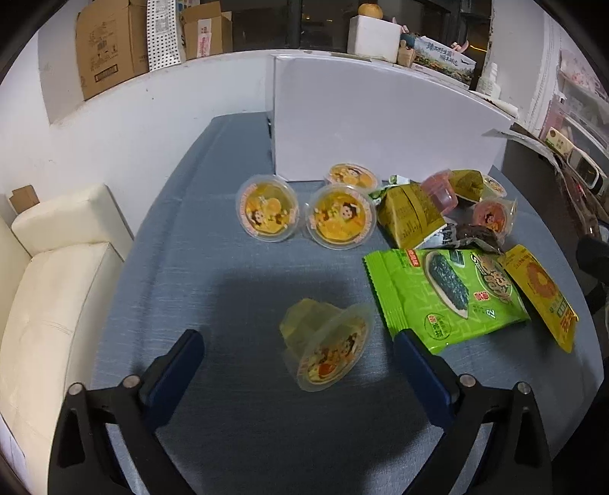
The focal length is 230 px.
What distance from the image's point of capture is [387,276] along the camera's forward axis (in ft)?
0.456

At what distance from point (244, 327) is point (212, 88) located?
485 mm

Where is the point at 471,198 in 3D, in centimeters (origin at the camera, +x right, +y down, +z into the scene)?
(17.7, -6.7, 18.8)

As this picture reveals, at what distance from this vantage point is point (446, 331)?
109mm

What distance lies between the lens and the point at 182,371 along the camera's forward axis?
8.3 cm

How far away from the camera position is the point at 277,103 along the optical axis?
0.151m

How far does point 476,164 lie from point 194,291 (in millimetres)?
332

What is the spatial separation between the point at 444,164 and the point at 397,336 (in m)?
0.218

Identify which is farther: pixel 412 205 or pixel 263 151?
pixel 263 151

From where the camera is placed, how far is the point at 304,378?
90 mm

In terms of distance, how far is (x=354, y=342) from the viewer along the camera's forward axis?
0.340 feet

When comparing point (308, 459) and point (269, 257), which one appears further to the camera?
point (269, 257)

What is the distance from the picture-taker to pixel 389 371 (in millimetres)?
113

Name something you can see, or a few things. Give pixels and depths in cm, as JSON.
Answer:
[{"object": "tipped yellow jelly cup", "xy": [327, 347], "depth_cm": 9.0}, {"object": "blue-clothed desk", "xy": [228, 229], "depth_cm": 17.4}]

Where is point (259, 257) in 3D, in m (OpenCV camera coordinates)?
(-0.028, -0.004, 0.158)

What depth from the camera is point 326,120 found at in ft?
0.554

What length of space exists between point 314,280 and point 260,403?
8.2cm

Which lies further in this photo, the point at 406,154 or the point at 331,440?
the point at 406,154
